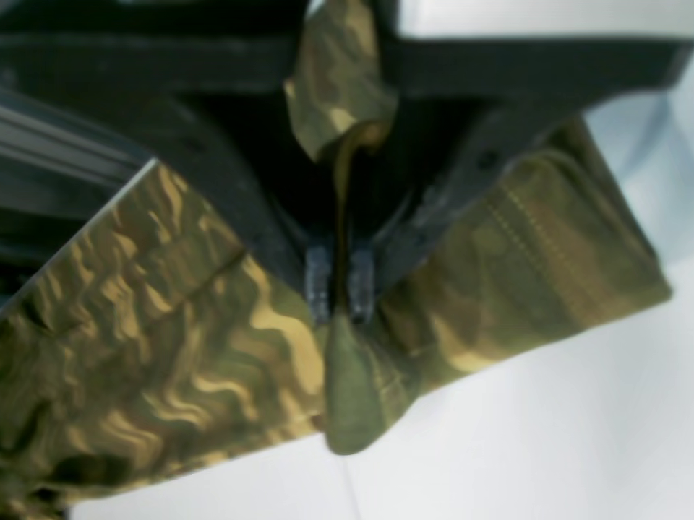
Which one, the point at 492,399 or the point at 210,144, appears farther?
the point at 492,399

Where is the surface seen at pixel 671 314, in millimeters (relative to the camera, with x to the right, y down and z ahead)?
(105, 18, 128)

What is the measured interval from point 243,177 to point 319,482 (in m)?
0.18

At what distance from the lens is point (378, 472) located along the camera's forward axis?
17.5 centimetres

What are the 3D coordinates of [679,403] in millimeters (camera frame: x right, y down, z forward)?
(104, 45, 124)

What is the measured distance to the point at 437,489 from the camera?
6.32 inches

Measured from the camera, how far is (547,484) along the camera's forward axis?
140 mm

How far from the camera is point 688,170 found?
0.13 meters

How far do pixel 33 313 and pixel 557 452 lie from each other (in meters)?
0.49

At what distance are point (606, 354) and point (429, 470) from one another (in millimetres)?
83

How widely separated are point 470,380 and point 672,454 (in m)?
0.06

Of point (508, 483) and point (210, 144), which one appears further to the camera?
point (508, 483)

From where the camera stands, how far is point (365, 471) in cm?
17.9

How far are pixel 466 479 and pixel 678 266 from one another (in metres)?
0.11

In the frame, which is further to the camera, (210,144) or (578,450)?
(578,450)

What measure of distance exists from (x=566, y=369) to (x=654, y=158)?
0.08 m

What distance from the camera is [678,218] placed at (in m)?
0.13

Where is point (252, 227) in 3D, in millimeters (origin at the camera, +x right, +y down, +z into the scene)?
(-20, -7, 77)

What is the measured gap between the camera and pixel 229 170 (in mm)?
61

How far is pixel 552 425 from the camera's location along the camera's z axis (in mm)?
142

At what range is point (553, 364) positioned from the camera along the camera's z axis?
0.14 m
